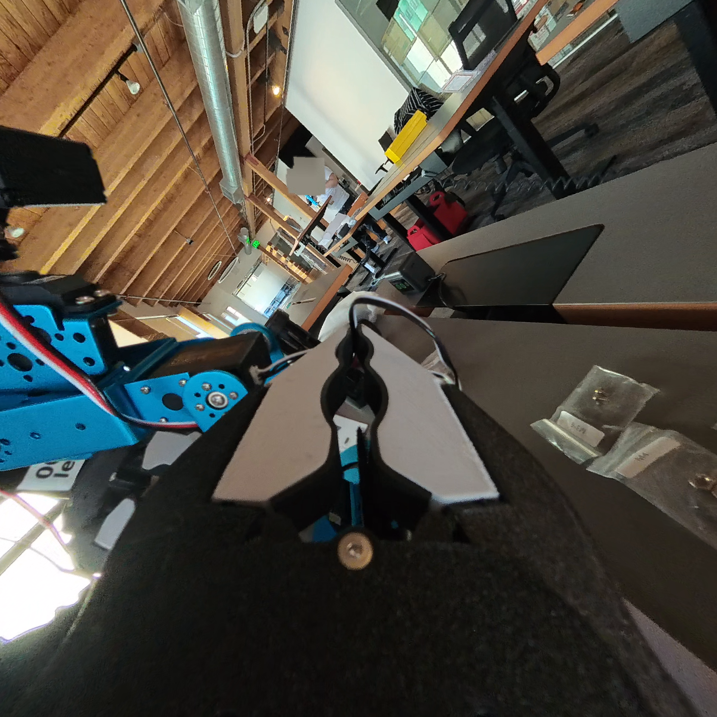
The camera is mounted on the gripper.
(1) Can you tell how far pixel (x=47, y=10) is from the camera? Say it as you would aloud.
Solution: Ninety-two inches
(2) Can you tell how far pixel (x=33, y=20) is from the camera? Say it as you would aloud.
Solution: Ninety inches
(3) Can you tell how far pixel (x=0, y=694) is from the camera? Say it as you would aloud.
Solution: Eight inches
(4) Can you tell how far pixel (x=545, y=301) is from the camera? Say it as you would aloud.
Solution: Eleven inches
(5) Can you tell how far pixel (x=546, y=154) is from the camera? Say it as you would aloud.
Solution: Fifty-four inches
